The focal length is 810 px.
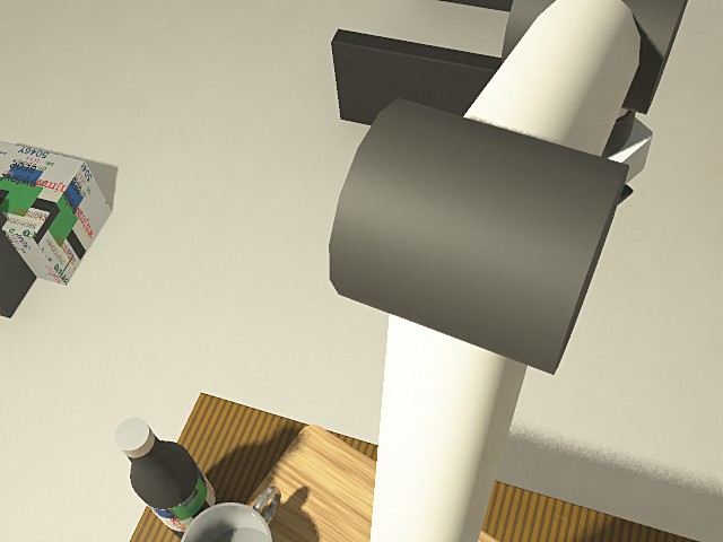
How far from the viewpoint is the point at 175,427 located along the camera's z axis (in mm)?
1822

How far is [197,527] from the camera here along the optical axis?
812 millimetres

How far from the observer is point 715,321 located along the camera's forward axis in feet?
6.154

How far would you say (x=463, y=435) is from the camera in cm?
37.7

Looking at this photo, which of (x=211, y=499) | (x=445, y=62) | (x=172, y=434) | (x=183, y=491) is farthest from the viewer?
(x=445, y=62)

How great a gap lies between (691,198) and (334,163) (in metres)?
0.932

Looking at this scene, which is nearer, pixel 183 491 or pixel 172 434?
pixel 183 491

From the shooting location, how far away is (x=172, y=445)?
2.500 ft

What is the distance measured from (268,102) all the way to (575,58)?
2.036 metres

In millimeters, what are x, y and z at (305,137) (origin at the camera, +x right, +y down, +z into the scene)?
(-157, -375, 2275)

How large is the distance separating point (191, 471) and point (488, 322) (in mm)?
541

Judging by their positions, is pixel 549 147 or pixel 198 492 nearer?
pixel 549 147

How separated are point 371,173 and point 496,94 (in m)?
0.100

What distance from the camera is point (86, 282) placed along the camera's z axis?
2.054 meters

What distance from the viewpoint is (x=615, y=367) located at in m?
1.829

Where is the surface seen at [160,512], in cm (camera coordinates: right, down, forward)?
(-19.4, 23.3, 78.4)

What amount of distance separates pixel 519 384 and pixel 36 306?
6.146 ft

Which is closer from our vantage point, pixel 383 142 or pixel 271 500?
pixel 383 142

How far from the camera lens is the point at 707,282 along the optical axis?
6.341ft

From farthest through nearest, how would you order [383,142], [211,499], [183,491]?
[211,499]
[183,491]
[383,142]

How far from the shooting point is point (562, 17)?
44.1 cm

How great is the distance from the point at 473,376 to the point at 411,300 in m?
0.056

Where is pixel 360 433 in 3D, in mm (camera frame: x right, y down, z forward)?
(-1, 356, 1785)
